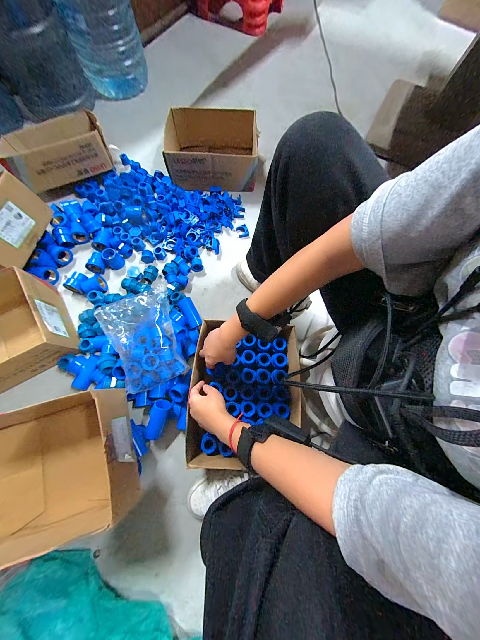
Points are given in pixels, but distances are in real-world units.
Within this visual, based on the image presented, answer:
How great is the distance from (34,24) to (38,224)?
2.029 feet

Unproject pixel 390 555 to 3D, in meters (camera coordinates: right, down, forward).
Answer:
(0.099, 0.155, 0.137)

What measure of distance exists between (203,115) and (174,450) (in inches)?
40.49

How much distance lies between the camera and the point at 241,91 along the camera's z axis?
0.917 meters

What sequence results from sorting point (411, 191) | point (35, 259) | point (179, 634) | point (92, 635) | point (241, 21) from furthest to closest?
point (241, 21)
point (35, 259)
point (179, 634)
point (92, 635)
point (411, 191)

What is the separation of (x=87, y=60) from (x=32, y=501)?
1274 mm

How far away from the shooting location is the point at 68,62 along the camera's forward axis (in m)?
0.704

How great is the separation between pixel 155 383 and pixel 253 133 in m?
0.884

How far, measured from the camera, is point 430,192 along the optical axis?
166mm

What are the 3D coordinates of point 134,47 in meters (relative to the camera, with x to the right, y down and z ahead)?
(-0.375, -0.973, 0.746)

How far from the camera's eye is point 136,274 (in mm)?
629

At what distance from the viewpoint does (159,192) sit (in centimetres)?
69.7

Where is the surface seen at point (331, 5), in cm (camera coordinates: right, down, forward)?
(46.5, -160.5, 106.8)

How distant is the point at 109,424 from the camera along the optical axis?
381mm

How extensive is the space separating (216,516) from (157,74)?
1827 mm

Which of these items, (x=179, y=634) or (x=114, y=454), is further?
(x=179, y=634)

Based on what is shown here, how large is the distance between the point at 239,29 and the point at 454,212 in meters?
1.559

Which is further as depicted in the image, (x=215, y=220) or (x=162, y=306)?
(x=215, y=220)

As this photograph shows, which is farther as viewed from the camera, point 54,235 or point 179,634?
point 54,235

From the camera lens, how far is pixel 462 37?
3.453ft

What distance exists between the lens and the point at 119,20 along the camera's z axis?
67.0 centimetres

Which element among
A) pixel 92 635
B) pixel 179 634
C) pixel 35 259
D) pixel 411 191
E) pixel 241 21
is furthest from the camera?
pixel 241 21

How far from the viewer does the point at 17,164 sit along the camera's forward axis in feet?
1.869
